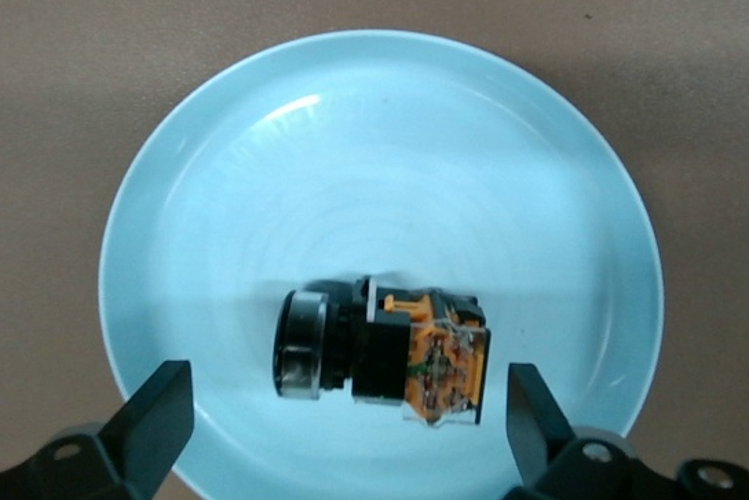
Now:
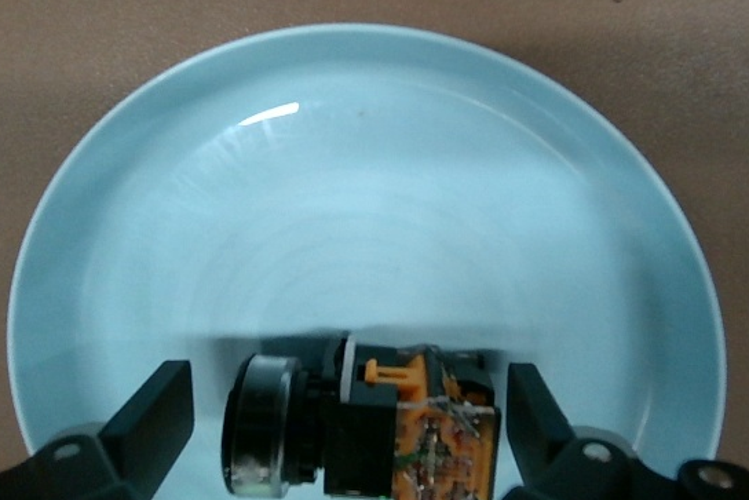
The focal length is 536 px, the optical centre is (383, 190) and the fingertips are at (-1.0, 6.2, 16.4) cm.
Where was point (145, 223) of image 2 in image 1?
[207, 185]
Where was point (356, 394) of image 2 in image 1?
[379, 316]
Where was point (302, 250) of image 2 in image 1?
[334, 208]
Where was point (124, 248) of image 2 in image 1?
[190, 205]
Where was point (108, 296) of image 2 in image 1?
[177, 244]
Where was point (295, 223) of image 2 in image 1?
[329, 187]
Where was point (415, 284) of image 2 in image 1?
[424, 238]
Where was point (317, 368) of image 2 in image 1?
[346, 301]
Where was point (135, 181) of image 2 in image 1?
[201, 151]
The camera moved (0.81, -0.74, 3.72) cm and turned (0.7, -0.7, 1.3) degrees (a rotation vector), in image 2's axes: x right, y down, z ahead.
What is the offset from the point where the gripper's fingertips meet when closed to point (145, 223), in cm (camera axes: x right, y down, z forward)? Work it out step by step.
Match in image 1: (207, 185)
Lens distortion: small
Without the rotation = (207, 185) rotated by (-0.7, 0.7, -1.3) degrees = (214, 195)
Shift in x = 214 − 145 = 69 px
Pixels from centre = 214 − 383 = -169 px
Depth = (focal length × move right − pixels from centre × move ahead) / shift = (536 × 0.81 − (-169) × 3.72) / 69 = (434.16 − (-628.68)) / 69 = 1062.84 / 69 = 15.4 cm
Right of the camera = (x − centre x) × depth / focal length = (145 − 383) × 15.4 / 536 = -6.8 cm
Down from the camera = (y − centre y) × depth / focal length = (223 − 190) × 15.4 / 536 = 0.9 cm
Offset = (right, down, depth) − fingertips = (-6.8, 0.9, 15.4) − (-1.0, 6.2, 16.4) = (-5.8, -5.3, -1.0) cm
Between the fingers? no
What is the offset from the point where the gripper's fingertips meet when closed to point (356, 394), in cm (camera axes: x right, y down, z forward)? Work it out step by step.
Match in image 1: (379, 316)
Lens distortion: small
Without the rotation = (379, 316) rotated by (-0.7, 0.7, -1.3) degrees = (388, 323)
Shift in y = 323 − 394 = -71 px
Pixels from centre = 323 − 190 = 133 px
Depth = (focal length × move down − pixels from centre × move ahead) / shift = (536 × (-0.74) − 133 × 3.72) / (-71) = (-396.64 − 494.76) / (-71) = -891.4 / (-71) = 12.6 cm
Right of the camera = (x − centre x) × depth / focal length = (356 − 383) × 12.6 / 536 = -0.6 cm
Down from the camera = (y − centre y) × depth / focal length = (394 − 190) × 12.6 / 536 = 4.8 cm
Offset = (right, down, depth) − fingertips = (-0.6, 4.8, 12.6) − (-1.0, 6.2, 16.4) = (0.4, -1.4, -3.8) cm
Between the fingers? maybe
